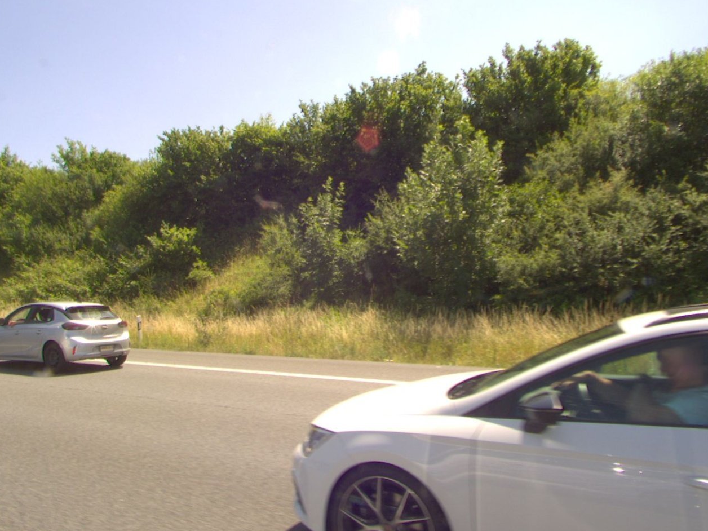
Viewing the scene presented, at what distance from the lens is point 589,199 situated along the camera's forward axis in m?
16.7

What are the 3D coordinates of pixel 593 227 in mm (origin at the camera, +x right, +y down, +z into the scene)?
(6858, -1039, 16461)

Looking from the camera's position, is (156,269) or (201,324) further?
(156,269)

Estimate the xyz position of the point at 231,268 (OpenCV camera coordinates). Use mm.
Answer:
(-5775, 128, 25821)

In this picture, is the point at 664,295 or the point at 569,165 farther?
the point at 569,165

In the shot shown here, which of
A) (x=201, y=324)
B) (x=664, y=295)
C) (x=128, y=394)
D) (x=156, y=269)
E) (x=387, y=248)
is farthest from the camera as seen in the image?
(x=156, y=269)

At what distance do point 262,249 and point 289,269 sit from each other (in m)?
4.83

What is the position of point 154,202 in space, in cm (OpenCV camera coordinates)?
(-1129, -341, 3077)

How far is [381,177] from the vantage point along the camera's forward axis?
2505 cm

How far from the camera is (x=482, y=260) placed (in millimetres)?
17184

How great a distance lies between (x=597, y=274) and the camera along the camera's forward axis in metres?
15.0

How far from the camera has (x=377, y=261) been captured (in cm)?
2011

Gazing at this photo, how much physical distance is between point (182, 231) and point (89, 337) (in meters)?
15.4

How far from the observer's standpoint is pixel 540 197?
723 inches

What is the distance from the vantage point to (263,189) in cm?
3102

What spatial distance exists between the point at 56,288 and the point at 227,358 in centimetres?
1787

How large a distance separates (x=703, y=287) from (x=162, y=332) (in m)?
15.6

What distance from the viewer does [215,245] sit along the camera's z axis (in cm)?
2831

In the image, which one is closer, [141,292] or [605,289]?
[605,289]

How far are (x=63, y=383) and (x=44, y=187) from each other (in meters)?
31.5

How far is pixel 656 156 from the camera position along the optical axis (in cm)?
1783

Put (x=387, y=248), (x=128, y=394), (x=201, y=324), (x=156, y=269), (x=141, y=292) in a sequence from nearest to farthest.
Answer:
1. (x=128, y=394)
2. (x=201, y=324)
3. (x=387, y=248)
4. (x=141, y=292)
5. (x=156, y=269)

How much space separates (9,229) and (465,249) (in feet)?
108
